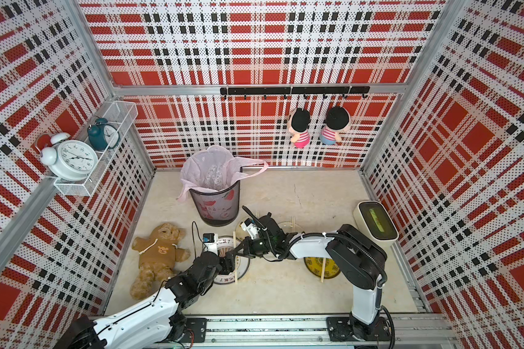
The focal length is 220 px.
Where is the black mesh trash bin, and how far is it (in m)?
(220, 208), 0.893 m
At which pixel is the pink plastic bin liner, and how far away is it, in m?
(212, 169), 0.982 m
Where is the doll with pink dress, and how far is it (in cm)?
(299, 132), 99.1 cm
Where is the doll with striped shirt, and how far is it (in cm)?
(330, 134), 100.6 cm
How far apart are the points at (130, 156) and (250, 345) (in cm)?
95.3
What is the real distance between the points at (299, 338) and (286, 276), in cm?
20.2
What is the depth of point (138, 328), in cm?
50.1
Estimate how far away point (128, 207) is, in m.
1.063
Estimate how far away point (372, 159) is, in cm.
118.2
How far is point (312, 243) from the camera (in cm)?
60.3
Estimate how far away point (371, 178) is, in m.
1.231
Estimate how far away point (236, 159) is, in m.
0.900
